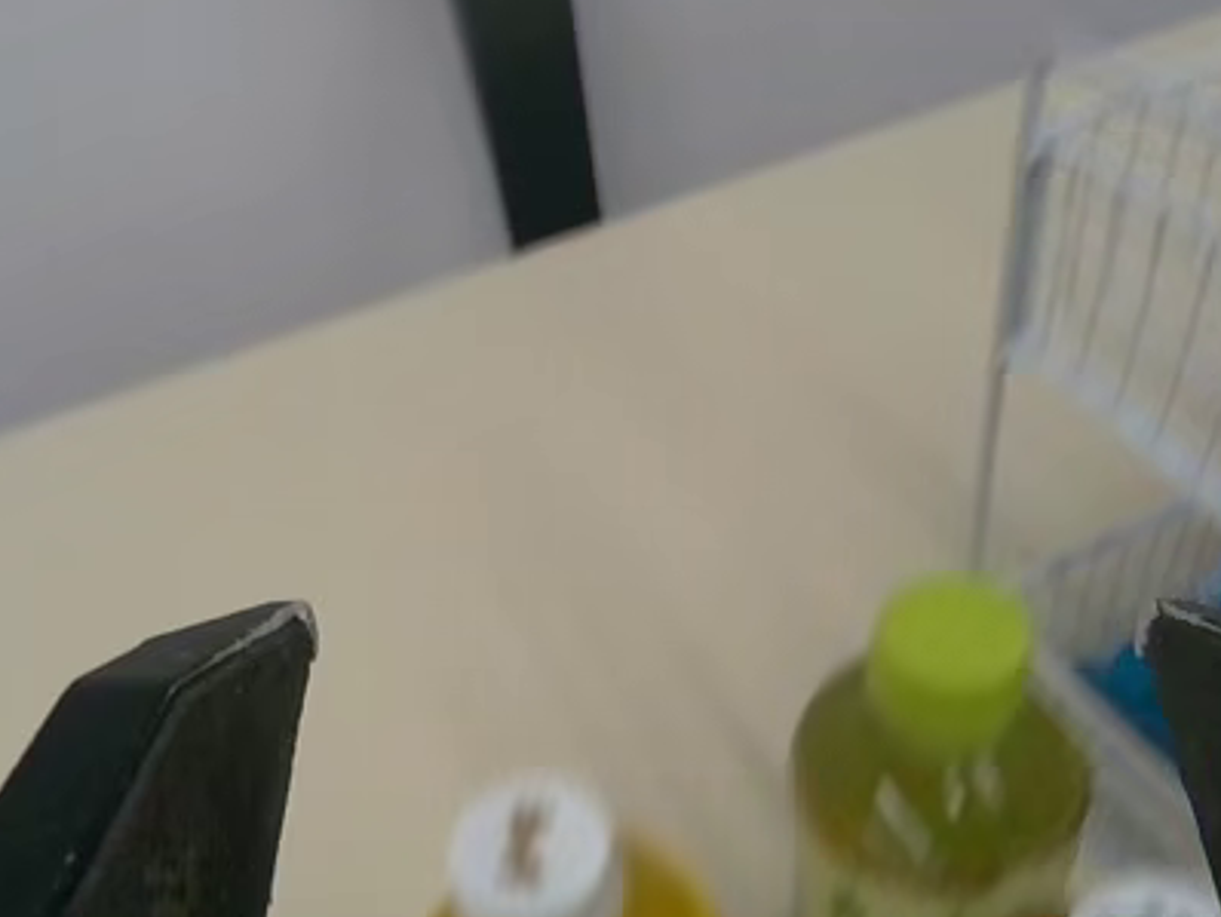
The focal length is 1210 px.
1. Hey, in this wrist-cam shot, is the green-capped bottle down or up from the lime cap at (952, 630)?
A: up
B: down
B
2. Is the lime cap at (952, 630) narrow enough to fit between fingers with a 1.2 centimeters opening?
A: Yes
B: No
B
